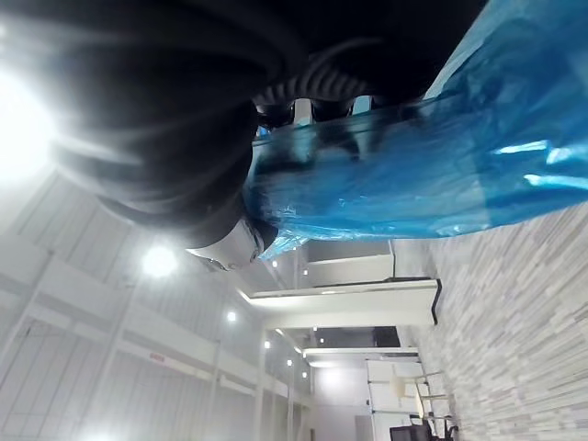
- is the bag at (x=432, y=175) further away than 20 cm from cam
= no
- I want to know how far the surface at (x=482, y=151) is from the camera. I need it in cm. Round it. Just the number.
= 9
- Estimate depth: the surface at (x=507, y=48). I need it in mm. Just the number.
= 82
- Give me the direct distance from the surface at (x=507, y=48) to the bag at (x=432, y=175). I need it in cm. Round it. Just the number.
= 4
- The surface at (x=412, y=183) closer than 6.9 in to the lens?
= yes
